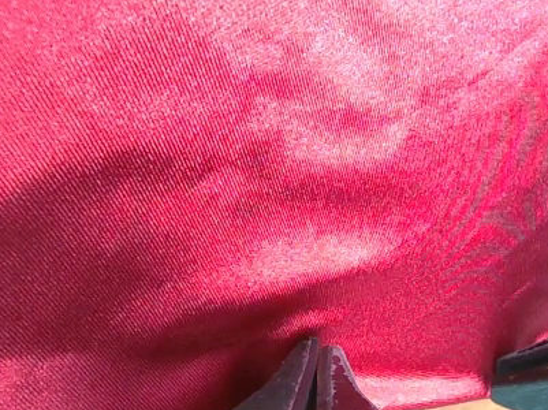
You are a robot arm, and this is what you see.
The axial distance from the jaws to the red cloth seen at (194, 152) is 10 millimeters.
In this image, the red cloth sits on the gripper's left.
